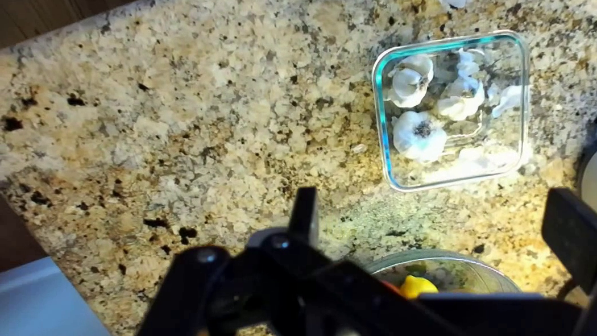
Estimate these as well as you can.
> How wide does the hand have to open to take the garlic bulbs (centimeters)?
About 6.3 cm, judging by the image.
